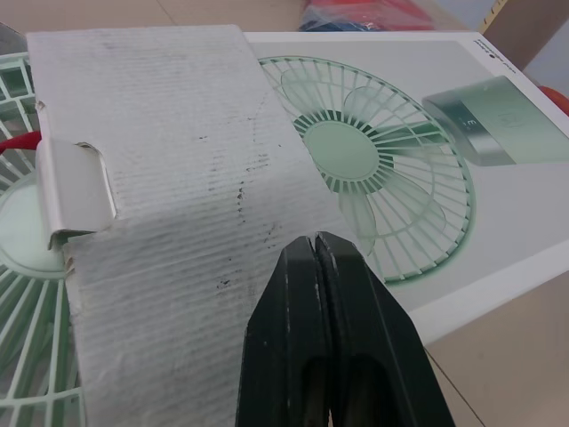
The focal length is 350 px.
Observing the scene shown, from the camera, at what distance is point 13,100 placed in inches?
4.50

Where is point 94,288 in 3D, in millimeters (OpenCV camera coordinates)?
(-48, 18, 86)

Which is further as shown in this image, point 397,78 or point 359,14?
point 359,14

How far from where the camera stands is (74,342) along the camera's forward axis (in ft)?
0.285

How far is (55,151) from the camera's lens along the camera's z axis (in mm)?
101

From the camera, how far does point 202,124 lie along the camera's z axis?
0.122 meters

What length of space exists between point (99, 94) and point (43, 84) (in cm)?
1.8

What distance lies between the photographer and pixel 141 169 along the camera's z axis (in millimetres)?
106

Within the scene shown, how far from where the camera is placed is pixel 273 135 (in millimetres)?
128

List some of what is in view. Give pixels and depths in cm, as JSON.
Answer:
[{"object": "fan", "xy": [27, 338], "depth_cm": 8.7}]

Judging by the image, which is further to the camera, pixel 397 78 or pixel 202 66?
pixel 397 78

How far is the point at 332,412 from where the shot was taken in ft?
0.208

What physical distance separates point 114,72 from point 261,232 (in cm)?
8.3

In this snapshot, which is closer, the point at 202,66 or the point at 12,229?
the point at 12,229

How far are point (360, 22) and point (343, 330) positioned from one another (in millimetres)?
341

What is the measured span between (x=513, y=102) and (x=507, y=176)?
0.069 meters

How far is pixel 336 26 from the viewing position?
324 mm

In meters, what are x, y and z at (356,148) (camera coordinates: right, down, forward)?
(0.028, -0.028, 0.138)
